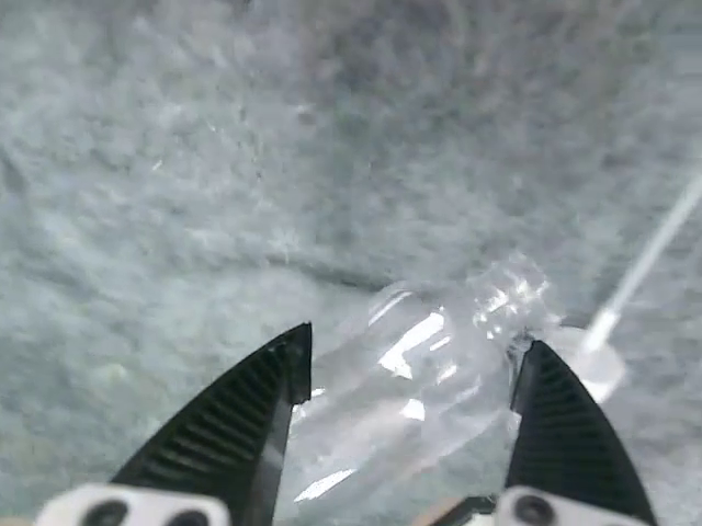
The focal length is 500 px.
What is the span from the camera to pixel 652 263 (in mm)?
147

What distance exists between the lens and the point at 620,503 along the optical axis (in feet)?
0.251

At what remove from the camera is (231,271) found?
0.479 ft

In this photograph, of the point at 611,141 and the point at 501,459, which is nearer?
the point at 611,141

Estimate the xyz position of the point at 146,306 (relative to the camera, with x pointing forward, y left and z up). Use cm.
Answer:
(15.2, 6.1, -1.4)

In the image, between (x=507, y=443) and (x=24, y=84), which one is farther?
(x=507, y=443)

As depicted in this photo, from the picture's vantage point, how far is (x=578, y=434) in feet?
0.306

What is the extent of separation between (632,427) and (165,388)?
0.175m

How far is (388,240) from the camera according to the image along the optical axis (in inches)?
5.54

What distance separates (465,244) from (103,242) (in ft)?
0.332

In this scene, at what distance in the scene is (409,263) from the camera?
14.6cm

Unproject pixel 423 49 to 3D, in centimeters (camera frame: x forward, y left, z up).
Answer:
(11.1, -1.7, 4.7)

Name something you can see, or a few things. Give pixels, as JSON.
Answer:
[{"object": "clear bottle", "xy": [406, 384]}]

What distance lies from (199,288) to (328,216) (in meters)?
0.046

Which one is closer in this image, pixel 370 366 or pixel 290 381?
pixel 290 381

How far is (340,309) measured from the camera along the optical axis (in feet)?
0.508

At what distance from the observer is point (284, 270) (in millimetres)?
146

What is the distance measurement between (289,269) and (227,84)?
5.4 centimetres
